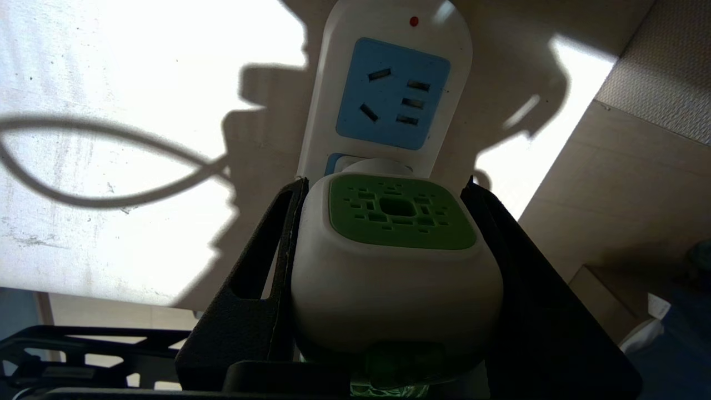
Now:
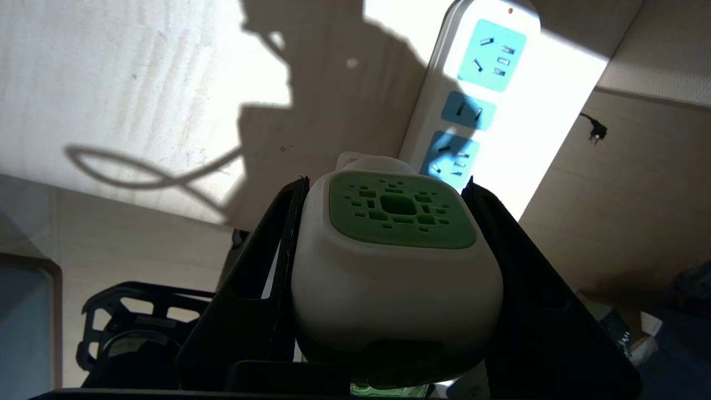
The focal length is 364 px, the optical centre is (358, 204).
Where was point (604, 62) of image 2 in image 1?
[610, 63]
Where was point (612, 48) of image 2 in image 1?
[627, 44]
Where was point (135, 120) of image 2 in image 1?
out of view
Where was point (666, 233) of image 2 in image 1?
[685, 204]
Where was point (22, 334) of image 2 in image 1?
[4, 322]
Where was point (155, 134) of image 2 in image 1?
out of view
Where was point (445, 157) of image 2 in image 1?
hidden
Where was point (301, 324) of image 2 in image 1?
on the gripper
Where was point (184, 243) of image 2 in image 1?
hidden
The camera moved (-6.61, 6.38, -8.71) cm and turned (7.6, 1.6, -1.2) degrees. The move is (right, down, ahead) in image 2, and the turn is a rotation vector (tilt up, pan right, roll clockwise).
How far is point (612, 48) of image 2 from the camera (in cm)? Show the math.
Same point in image 1: (627, 44)
Lens distortion: small
Without the rotation = (627, 44) rotated by (-7.6, -1.6, 1.2) degrees = (602, 106)
Disparity in y = 106 - 48 = 58 px
Pixels from centre = 106 - 204 = -98 px
Depth = (focal length * move down - pixels from centre * move ahead) / disparity = (364 * 6.38 - (-98) * (-8.71)) / 58 = (2322.32 - 853.58) / 58 = 1468.74 / 58 = 25.3 cm
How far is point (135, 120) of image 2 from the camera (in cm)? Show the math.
Same point in image 1: out of view, so can't triangulate
Depth by eye: about 24.5 cm
